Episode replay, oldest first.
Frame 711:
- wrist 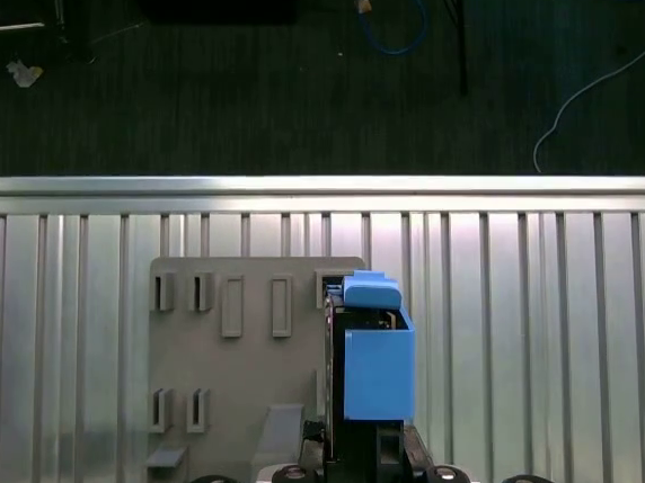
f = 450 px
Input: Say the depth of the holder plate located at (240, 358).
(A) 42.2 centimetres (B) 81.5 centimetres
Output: (A) 42.2 centimetres
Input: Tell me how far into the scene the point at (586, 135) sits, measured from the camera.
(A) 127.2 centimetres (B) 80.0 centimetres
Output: (A) 127.2 centimetres
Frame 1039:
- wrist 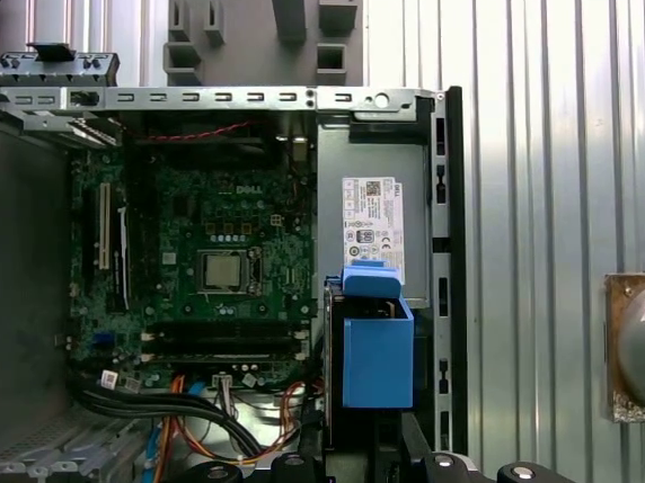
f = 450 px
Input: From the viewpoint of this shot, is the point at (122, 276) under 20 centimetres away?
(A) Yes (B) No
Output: (B) No
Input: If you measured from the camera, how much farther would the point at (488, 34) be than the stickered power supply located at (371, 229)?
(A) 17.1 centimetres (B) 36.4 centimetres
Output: (A) 17.1 centimetres
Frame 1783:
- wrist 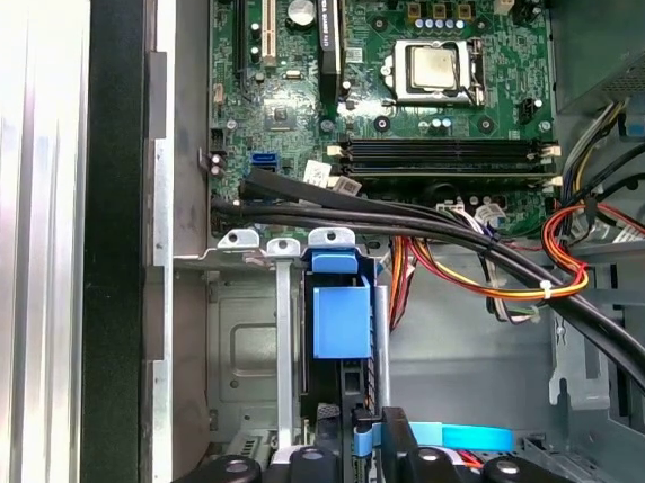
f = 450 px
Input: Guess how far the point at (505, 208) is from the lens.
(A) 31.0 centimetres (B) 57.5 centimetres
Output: (A) 31.0 centimetres
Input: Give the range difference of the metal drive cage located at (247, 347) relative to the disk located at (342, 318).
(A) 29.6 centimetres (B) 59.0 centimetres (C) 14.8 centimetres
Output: (C) 14.8 centimetres
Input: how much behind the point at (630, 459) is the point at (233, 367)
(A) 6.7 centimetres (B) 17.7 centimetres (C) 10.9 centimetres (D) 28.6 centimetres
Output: (A) 6.7 centimetres
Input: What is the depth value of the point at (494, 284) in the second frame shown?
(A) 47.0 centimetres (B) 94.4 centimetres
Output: (A) 47.0 centimetres
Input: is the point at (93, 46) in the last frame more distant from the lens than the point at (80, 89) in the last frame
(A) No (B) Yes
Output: (A) No
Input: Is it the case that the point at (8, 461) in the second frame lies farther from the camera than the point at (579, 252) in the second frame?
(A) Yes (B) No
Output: (B) No
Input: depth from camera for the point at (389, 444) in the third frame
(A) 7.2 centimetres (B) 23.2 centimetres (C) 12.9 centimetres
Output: (C) 12.9 centimetres
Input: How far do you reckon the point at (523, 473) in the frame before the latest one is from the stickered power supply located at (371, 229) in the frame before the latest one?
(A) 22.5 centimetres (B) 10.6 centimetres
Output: (A) 22.5 centimetres
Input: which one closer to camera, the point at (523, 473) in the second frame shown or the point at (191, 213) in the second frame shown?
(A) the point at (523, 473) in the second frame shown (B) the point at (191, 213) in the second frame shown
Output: (A) the point at (523, 473) in the second frame shown
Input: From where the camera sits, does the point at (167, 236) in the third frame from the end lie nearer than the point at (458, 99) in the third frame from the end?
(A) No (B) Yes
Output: (B) Yes
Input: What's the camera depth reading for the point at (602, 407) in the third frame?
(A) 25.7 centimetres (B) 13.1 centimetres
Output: (A) 25.7 centimetres
